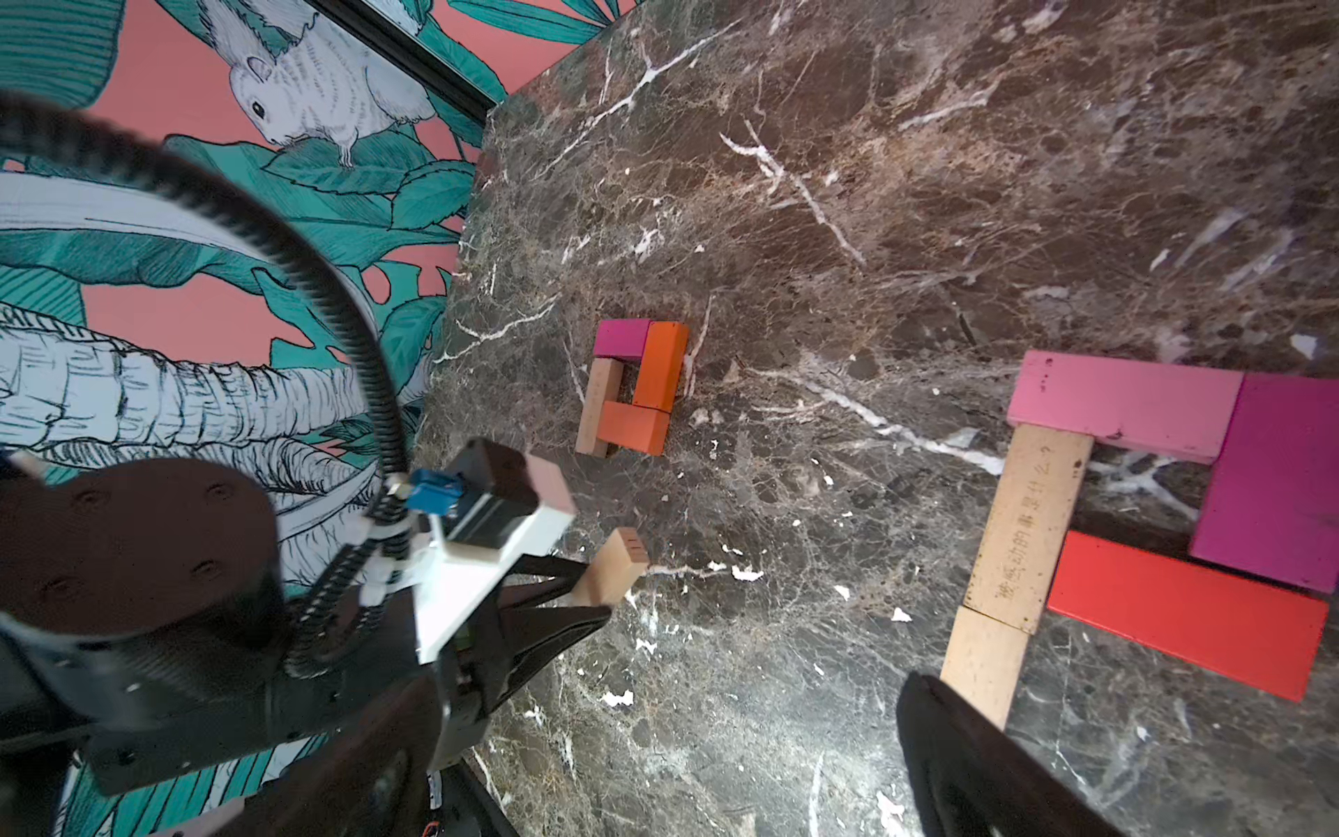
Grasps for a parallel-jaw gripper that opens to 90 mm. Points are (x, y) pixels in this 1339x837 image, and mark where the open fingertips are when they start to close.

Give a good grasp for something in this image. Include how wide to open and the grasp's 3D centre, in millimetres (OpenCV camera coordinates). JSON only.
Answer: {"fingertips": [[612, 472], [633, 375]], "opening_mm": 73, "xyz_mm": [-32, -5, 372]}

